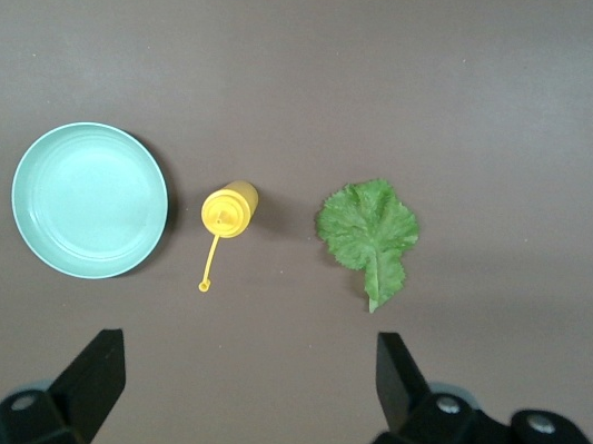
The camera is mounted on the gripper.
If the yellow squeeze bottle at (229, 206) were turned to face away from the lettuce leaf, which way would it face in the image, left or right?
left
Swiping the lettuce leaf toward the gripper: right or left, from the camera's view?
left
